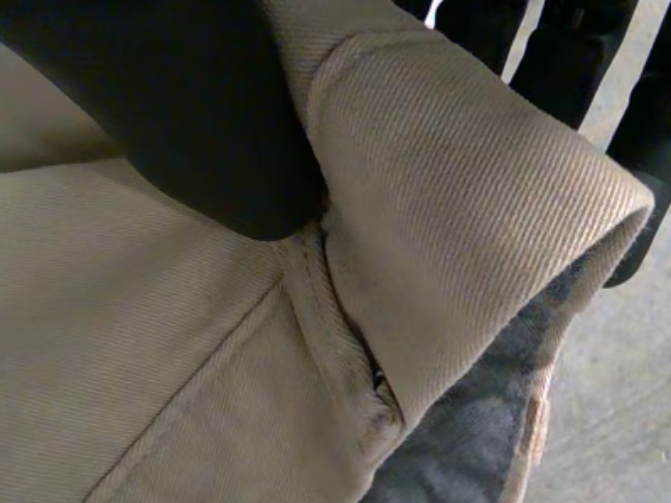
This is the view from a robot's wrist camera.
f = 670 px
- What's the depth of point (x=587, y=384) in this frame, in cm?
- 67.5 centimetres.
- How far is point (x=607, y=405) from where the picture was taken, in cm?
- Depth: 65.5 centimetres.
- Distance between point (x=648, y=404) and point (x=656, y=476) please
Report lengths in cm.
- Roughly 7.0 centimetres.
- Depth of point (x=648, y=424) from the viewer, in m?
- About 0.628 metres from the camera.
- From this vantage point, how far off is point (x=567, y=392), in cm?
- Roughly 68.2 centimetres from the viewpoint.
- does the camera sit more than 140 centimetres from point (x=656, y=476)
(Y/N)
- N
